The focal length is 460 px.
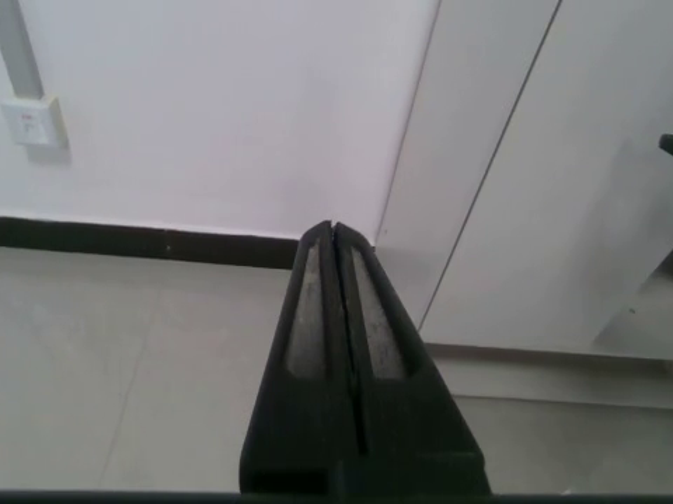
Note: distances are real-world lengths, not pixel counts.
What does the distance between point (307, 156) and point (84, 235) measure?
331 mm

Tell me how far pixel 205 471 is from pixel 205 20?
0.479 metres

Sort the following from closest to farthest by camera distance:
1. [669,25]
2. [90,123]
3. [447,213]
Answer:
[669,25], [447,213], [90,123]

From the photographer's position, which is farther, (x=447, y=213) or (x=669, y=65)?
(x=447, y=213)

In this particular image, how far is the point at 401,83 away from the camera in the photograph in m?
0.533

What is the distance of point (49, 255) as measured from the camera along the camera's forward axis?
61.6 cm

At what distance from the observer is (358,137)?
1.872 ft

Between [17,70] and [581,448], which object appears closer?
[17,70]

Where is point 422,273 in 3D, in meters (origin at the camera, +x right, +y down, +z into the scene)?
(0.086, 0.022, 0.476)

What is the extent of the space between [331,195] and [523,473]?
0.411 m

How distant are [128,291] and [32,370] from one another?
0.149 meters

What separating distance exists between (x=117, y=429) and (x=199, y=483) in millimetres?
111

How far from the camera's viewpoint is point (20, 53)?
0.459 meters

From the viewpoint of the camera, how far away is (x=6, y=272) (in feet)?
1.923

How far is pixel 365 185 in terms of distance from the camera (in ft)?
2.011

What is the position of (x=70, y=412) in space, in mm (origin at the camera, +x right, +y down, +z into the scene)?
(-299, 180, 482)

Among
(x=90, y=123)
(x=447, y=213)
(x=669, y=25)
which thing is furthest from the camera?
(x=90, y=123)

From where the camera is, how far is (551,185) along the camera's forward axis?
0.380 meters

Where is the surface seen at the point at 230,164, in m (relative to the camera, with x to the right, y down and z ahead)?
(-0.137, -0.113, 0.574)

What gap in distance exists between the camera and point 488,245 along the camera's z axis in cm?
41.7

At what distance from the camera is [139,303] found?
1.946ft

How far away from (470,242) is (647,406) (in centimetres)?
44.3
